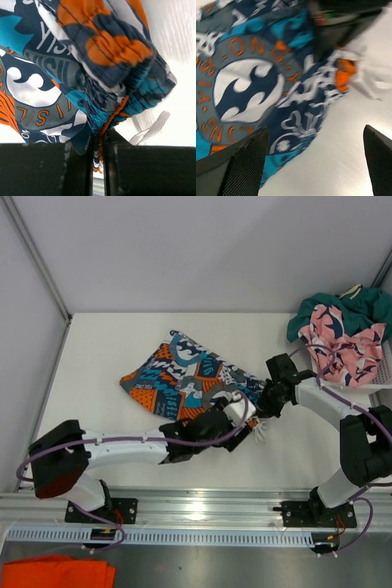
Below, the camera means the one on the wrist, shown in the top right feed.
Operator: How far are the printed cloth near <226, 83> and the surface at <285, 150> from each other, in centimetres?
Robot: Around 13 cm.
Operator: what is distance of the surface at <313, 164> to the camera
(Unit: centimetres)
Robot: 25 cm from the camera.
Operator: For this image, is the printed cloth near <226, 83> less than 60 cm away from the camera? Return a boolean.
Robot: true
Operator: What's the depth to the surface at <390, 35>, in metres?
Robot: Somewhere near 0.27 m.
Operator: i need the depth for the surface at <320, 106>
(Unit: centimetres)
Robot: About 23 cm.
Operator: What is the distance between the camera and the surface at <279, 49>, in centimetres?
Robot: It's 28 cm away.
